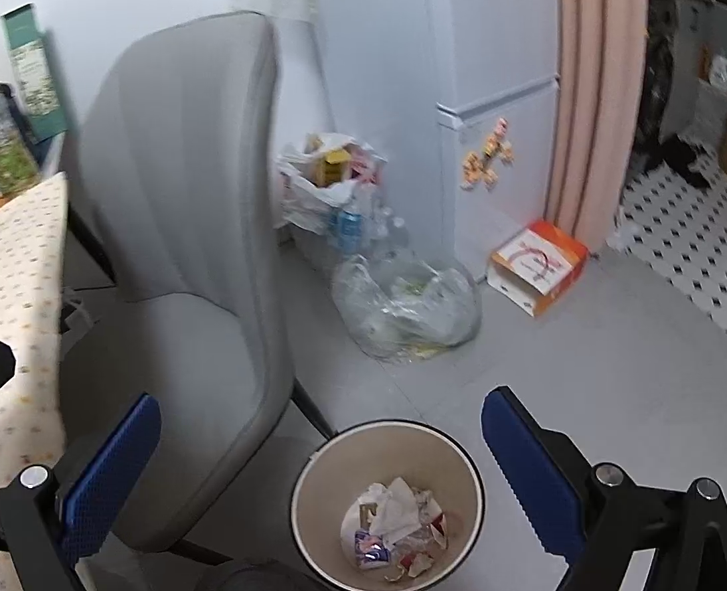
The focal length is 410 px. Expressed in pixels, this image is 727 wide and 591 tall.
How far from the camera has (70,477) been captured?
0.063m

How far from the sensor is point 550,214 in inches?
48.74

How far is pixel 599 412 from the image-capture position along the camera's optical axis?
2.943ft

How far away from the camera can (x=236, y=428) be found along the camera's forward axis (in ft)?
1.724

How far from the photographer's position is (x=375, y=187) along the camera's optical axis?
1.116 metres

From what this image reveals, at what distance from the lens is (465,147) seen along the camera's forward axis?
33.36 inches

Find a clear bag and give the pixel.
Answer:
[405,303]

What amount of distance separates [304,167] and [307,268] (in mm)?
358

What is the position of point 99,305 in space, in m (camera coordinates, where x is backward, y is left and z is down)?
(-1.046, 0.793, 0.038)

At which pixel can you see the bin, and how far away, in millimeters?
[319, 491], 543 millimeters

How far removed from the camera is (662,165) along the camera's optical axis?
1607 mm

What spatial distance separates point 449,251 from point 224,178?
2.523 ft

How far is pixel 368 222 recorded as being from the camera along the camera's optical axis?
41.69 inches

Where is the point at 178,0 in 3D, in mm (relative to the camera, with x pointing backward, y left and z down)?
(-763, 455, -760)

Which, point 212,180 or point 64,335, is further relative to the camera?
point 64,335

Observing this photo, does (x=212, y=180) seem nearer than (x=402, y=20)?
Yes

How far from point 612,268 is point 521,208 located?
16.57 inches

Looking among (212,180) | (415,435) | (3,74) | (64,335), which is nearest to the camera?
(212,180)

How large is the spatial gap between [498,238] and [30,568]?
47.88 inches
